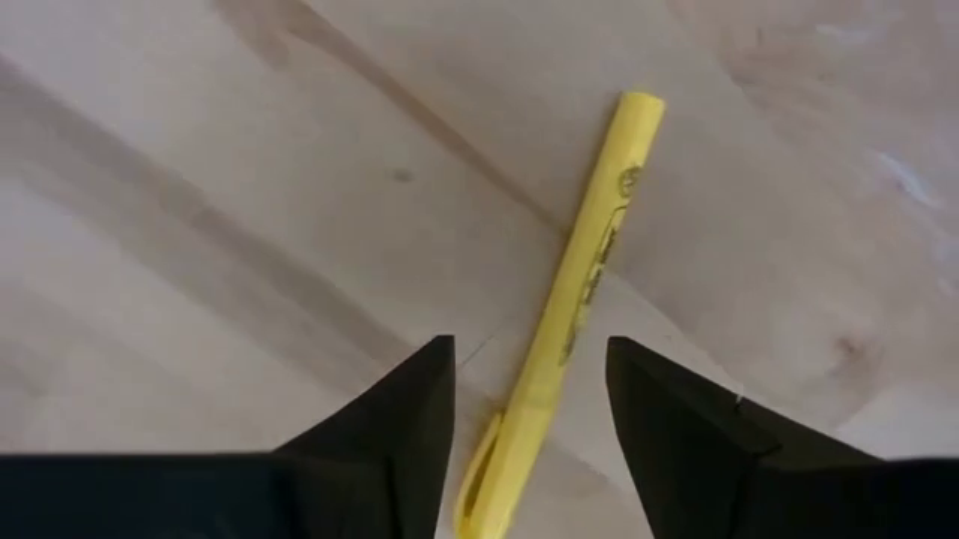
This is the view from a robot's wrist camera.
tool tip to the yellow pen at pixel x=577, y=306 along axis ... 0.3 inches
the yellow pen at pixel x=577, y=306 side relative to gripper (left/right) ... Right
